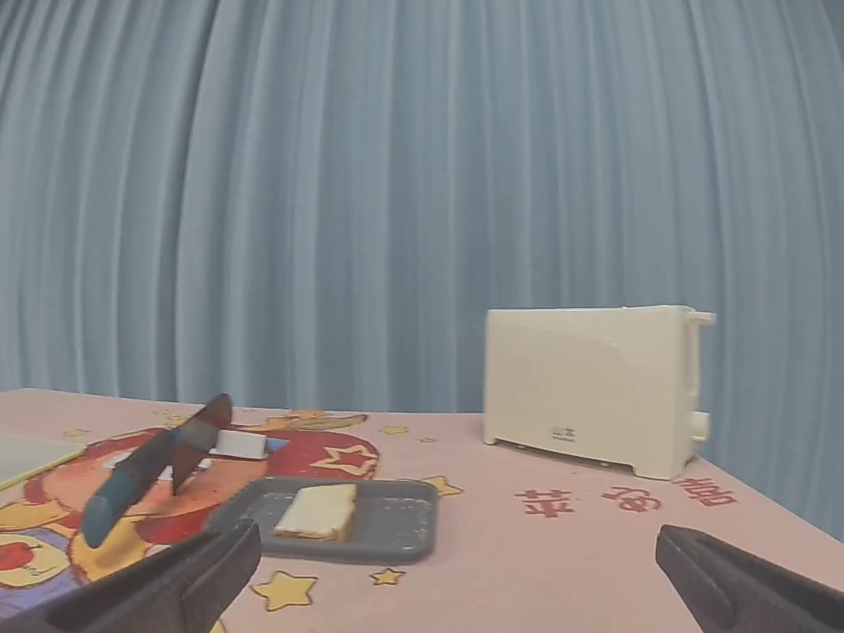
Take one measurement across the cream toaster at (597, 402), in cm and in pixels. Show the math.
True size ≈ 15.0 cm
Endpoints: (596, 459), (601, 308)
Size in pixels = √((601 − 596)² + (459 − 308)²) = 151 px
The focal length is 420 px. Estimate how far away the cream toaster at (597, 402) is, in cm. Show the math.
Depth = focal length × true size ÷ size in pixels = 420 × 15.0 ÷ 151 = 41.7 cm
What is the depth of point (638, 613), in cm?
18.5
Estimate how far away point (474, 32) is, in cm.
112.9
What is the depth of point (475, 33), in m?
1.129
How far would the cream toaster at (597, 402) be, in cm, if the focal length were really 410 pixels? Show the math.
Depth = focal length × true size ÷ size in pixels = 410 × 15.0 ÷ 151 = 40.7 cm
